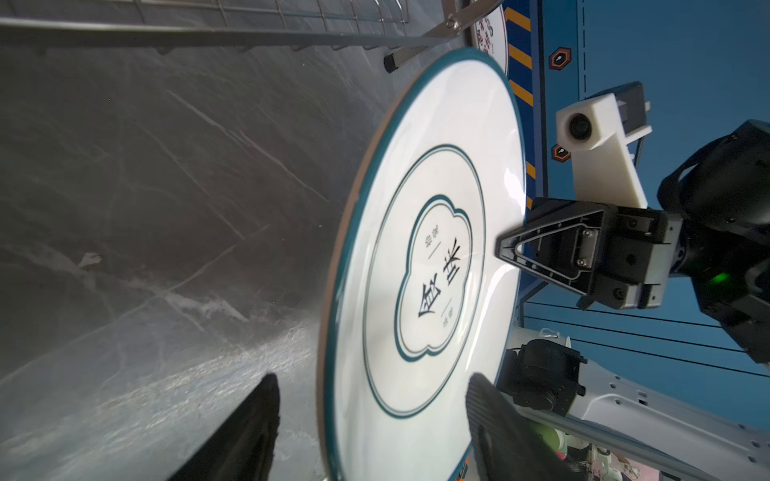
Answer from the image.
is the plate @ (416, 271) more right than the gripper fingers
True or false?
true

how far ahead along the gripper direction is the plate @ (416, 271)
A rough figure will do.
approximately 0.04 meters

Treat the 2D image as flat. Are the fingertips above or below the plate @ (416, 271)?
below

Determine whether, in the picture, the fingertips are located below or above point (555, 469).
above

